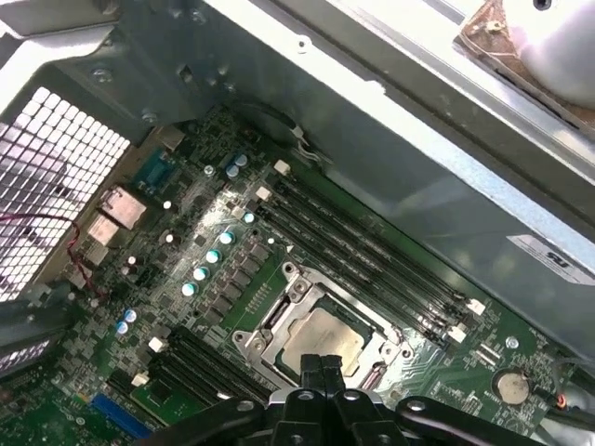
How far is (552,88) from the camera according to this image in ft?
0.85

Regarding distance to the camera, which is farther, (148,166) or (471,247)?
(148,166)

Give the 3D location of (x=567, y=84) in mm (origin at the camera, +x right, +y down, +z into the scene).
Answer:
(187, -98, 250)

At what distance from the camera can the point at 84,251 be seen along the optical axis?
0.754ft

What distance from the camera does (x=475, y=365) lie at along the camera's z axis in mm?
238

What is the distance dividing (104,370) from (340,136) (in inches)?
8.39

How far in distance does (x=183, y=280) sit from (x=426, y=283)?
0.16 meters

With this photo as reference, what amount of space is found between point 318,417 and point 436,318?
160 millimetres

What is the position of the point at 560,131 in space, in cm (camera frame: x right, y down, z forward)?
(19.5, -7.1, 26.9)

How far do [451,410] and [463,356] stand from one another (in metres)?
0.15

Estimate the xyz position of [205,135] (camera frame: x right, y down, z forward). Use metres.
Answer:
(-0.060, -0.062, 0.249)

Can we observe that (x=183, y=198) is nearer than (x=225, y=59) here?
No

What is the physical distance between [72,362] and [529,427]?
0.30 metres

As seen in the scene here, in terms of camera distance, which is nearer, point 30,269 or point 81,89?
point 81,89

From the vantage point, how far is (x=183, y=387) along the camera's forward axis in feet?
0.77

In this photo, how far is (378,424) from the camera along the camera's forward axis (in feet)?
0.31

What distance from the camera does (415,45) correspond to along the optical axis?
274mm

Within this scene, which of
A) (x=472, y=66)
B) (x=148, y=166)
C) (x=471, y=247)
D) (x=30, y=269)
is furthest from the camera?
(x=472, y=66)

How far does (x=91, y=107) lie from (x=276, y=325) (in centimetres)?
15.8

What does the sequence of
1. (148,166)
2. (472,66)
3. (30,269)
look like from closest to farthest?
(30,269) < (148,166) < (472,66)

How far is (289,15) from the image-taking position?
0.323ft

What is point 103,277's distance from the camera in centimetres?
24.4

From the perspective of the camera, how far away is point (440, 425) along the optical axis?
9.8 cm
